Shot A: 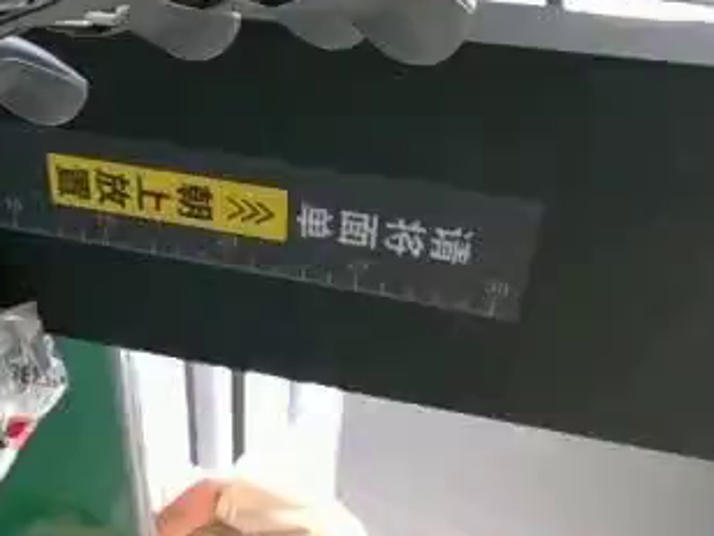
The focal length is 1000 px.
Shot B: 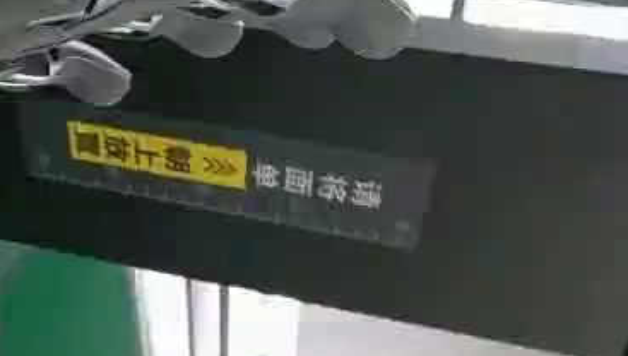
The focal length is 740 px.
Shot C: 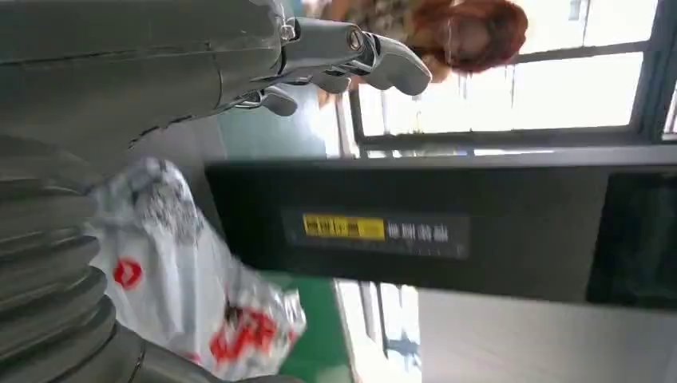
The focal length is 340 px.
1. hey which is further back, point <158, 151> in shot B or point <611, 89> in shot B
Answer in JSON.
{"estimate": "point <158, 151> in shot B"}
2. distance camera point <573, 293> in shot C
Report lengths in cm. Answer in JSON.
{"estimate_cm": 31.7}
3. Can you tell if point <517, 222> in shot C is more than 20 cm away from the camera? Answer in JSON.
{"estimate": true}
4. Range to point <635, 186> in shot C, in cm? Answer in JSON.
{"estimate_cm": 26.5}
